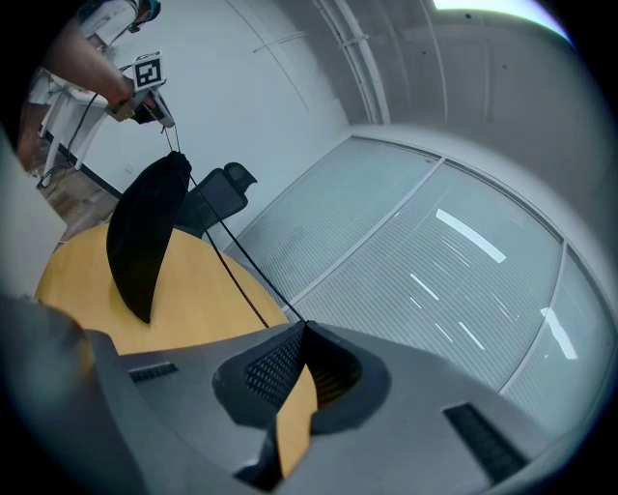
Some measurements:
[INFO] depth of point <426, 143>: 0.905 m.
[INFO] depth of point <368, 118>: 1.346 m.
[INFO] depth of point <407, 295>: 0.593 m.
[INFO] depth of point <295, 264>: 0.996 m.
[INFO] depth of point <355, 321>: 0.650 m.
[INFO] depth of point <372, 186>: 0.995 m.
